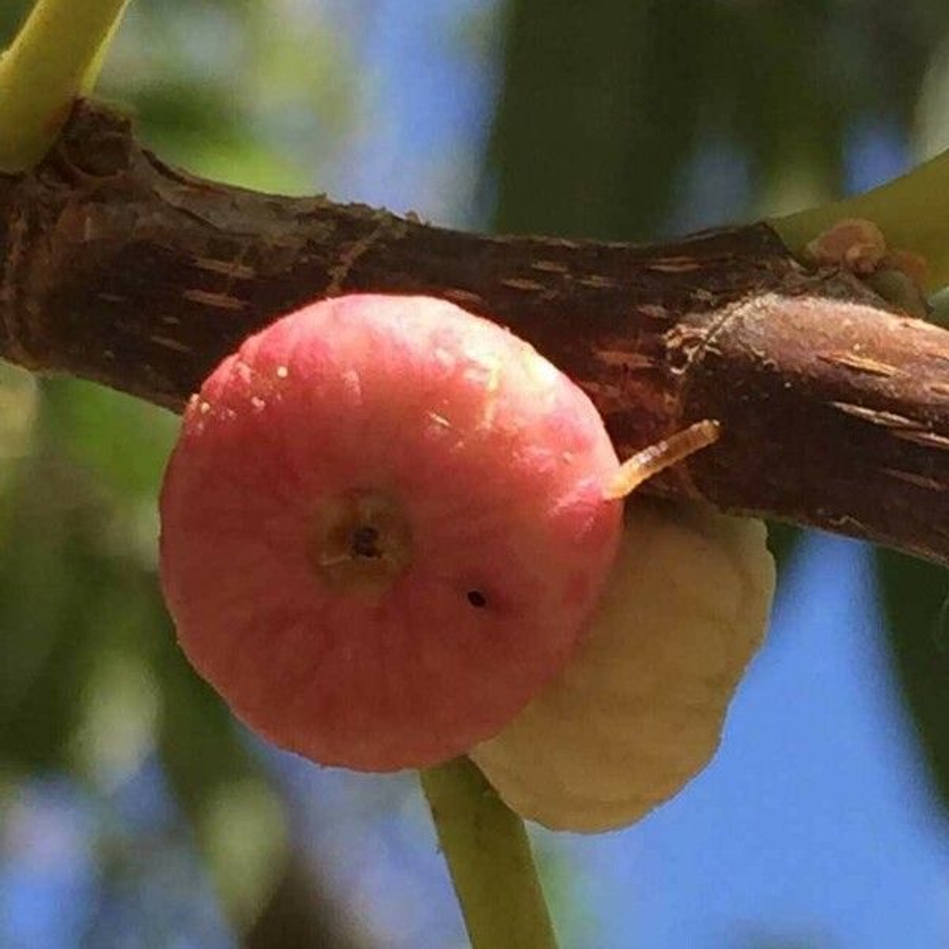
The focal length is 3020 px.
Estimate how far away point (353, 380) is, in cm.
6.7
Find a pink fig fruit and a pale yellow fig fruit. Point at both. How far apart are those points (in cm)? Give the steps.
Pink fig fruit: pixel (385, 529), depth ≈ 6.7 cm
Pale yellow fig fruit: pixel (641, 672), depth ≈ 7.6 cm
Gap across the image ≈ 0.7 cm
Depth gap = 7.6 − 6.7 = 0.9 cm
Distance = √(gap across the image² + depth gap²) = √(0.7² + 0.9²) = 1.1 cm
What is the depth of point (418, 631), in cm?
6.7
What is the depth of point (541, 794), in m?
0.08
